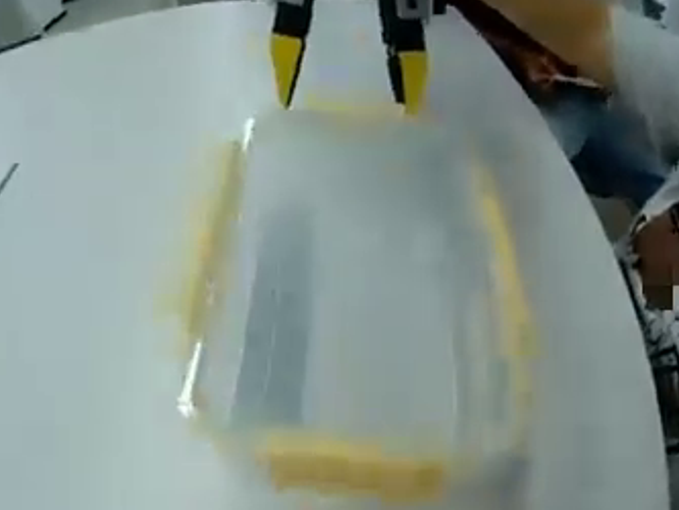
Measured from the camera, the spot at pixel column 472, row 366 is 0.24 m away.
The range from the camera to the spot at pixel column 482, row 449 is 0.21 m.
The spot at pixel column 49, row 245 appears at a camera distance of 0.28 m.
